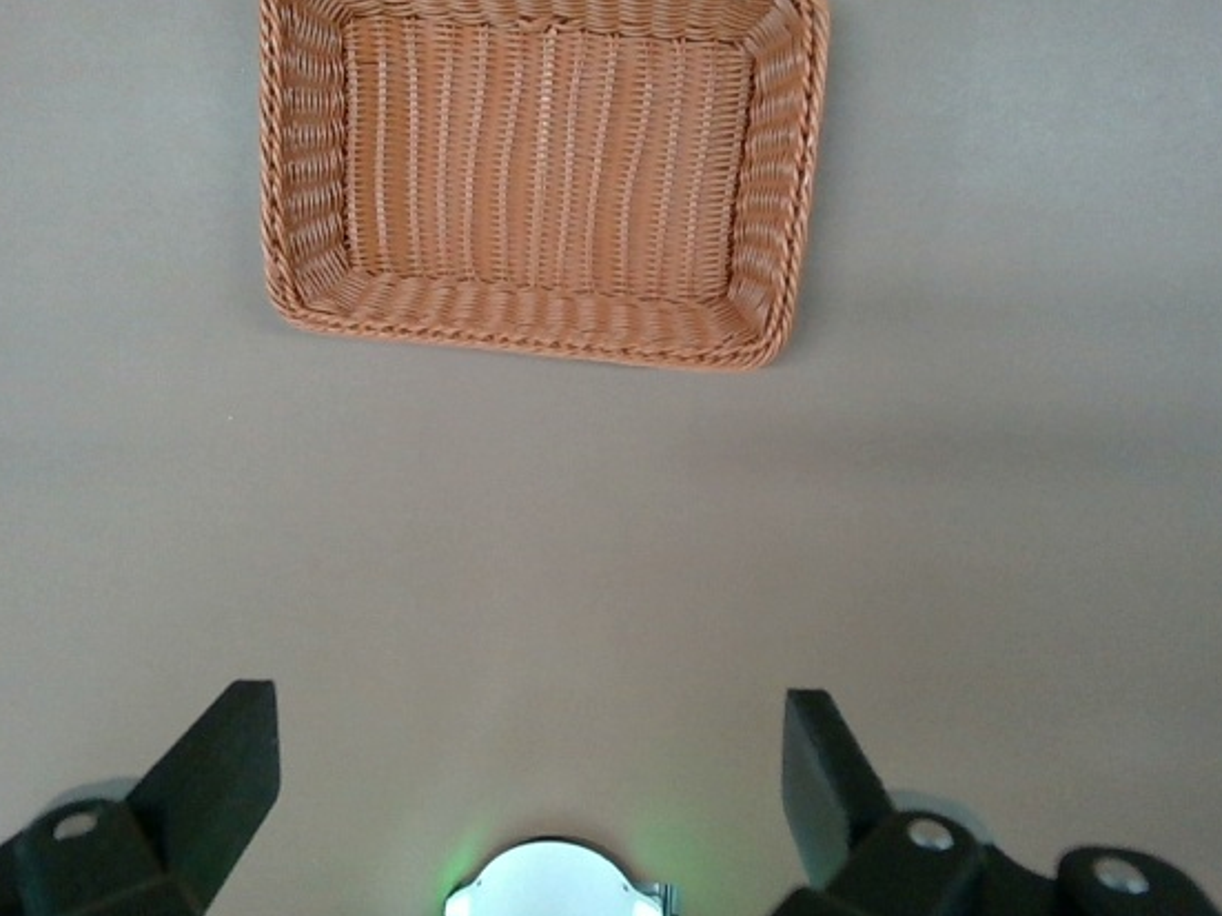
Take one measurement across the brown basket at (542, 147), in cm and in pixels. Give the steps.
True size: about 34.3 cm
Edges: (263, 125), (813, 172)
Size in pixels = sqrt((813 - 263)^2 + (172 - 125)^2) = 552 px
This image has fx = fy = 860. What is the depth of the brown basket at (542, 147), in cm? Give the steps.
Depth = focal length * true size / size in pixels = 860 * 34.3 / 552 = 53.4 cm
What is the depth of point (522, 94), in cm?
57.8
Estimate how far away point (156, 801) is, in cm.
11.4
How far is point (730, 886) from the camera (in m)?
0.73
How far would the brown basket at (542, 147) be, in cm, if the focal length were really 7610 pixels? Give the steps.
Depth = focal length * true size / size in pixels = 7610 * 34.3 / 552 = 472.9 cm
